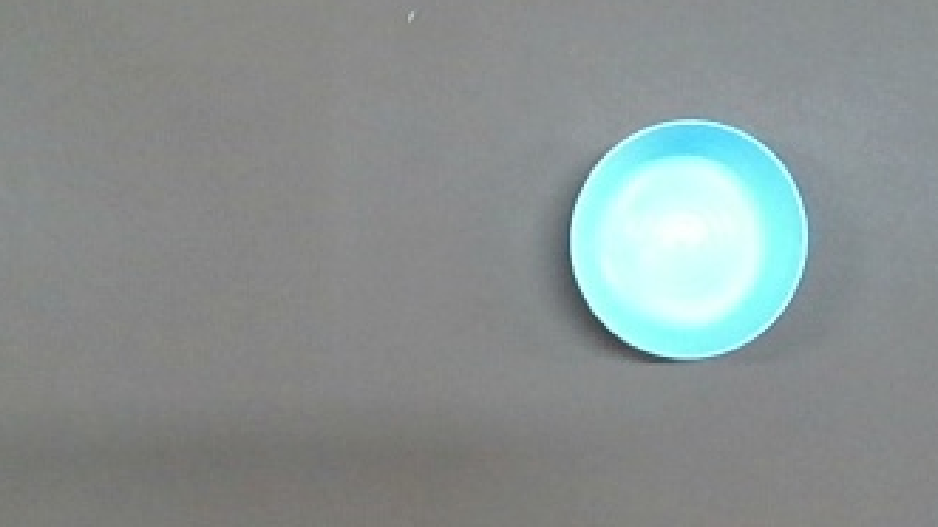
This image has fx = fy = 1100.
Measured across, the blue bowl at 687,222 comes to 12 centimetres.
